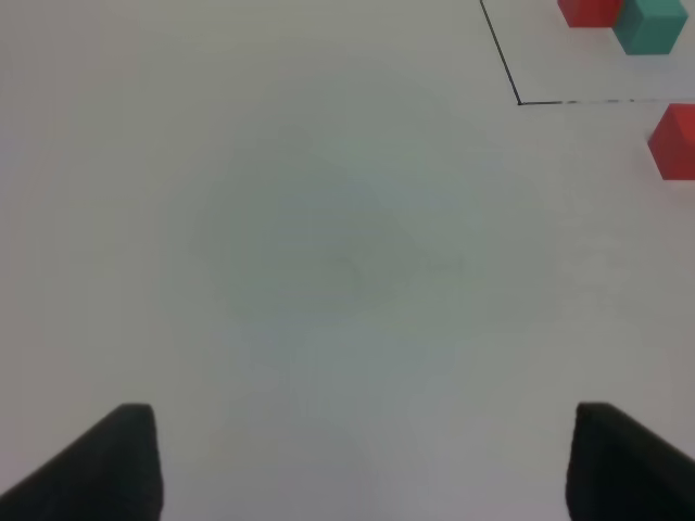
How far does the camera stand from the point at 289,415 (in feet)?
1.119

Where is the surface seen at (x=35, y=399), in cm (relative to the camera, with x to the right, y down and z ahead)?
(-15.9, 7.3, 34.2)

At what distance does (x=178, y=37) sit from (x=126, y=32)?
0.135 ft

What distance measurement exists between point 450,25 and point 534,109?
0.362 feet

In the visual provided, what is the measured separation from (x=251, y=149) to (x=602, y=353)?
0.256 meters

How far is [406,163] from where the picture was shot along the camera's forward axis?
17.62 inches

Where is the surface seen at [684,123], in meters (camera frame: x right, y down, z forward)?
(0.218, -0.086, 0.430)

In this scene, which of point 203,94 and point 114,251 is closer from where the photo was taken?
point 114,251

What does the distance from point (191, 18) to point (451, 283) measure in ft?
1.020

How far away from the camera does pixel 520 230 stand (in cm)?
41.6

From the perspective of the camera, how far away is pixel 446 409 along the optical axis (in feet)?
1.133

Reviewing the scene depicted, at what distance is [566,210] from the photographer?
0.426 m

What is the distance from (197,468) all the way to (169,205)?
0.171 m

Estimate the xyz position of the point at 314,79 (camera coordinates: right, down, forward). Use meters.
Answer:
(-0.024, -0.132, 0.494)

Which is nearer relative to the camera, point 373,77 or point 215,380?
point 215,380

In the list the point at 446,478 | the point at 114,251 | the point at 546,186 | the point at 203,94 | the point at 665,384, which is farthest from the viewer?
the point at 203,94

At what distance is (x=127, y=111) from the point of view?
1.537 ft

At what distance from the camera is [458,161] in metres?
0.449

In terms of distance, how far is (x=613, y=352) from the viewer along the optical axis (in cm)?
36.8

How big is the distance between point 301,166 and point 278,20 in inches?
6.34

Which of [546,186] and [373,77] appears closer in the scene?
[546,186]

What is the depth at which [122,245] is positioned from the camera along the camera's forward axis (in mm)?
401

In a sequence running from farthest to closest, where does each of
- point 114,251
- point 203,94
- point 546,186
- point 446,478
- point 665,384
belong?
point 203,94, point 546,186, point 114,251, point 665,384, point 446,478
